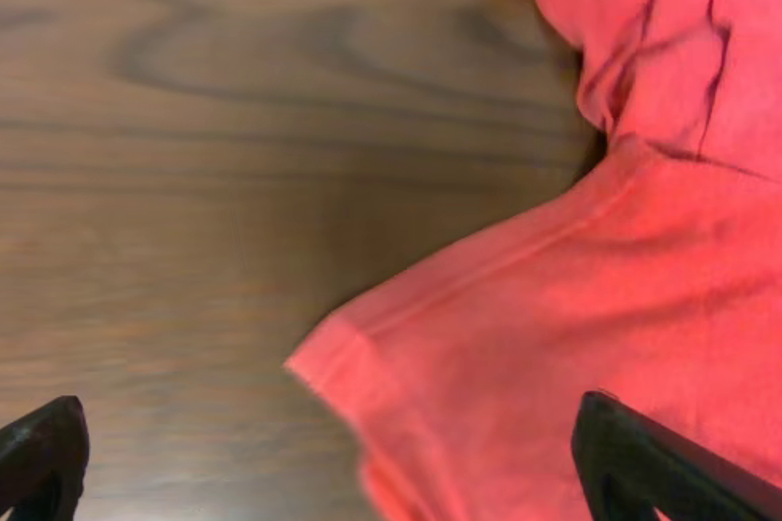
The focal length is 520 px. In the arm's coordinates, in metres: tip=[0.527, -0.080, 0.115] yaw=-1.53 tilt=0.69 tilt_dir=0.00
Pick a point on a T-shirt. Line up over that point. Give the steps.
T-shirt: at (646, 293)
Going straight down, the gripper lands at: (318, 411)
Offset right in the picture ~ 0.130 m
Offset up in the picture ~ 0.046 m
Picture right, in the arm's axes = (cos(yaw), sin(yaw)) = (cos(-1.53), sin(-1.53)) = (0.041, -0.999)
Picture up, in the arm's axes = (-sin(yaw), cos(yaw)) = (0.999, 0.041)
Move = offset right * picture right + offset up * picture up = 0.130 * (0.041, -0.999) + 0.046 * (0.999, 0.041) = (0.051, -0.128) m
Goal = tip + move = (0.527, -0.080) + (0.051, -0.128) = (0.578, -0.208) m
Length of the move = sqrt(0.051**2 + (-0.128)**2) = 0.138 m
Already lined up (within 0.02 m)? 0.138 >= 0.02, so no
